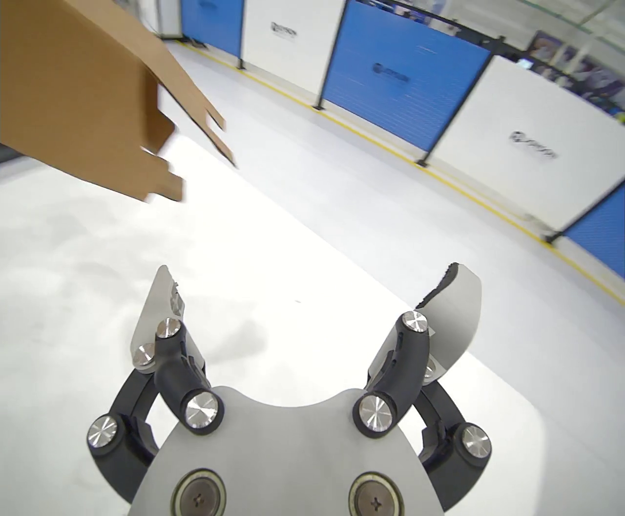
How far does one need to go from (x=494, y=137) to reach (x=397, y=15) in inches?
51.42

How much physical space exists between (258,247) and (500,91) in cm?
240.2

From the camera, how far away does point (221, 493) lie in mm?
45

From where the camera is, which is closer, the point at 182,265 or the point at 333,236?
the point at 182,265

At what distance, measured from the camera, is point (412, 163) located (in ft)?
7.341

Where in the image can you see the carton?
(83, 93)

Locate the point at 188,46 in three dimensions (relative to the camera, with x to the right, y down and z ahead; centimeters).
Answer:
(-149.2, -279.6, 305.6)

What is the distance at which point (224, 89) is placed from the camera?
7.894ft

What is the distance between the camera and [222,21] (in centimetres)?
270.3

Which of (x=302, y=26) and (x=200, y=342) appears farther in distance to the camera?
(x=302, y=26)

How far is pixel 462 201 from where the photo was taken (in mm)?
1999

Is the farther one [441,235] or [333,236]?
[441,235]

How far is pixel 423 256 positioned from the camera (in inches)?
57.40

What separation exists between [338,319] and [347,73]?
2698mm

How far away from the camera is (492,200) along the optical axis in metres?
2.049

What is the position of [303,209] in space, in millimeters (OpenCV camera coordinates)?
(27, -255, 1503)

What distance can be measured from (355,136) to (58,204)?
2429 mm

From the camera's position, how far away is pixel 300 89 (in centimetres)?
267.2
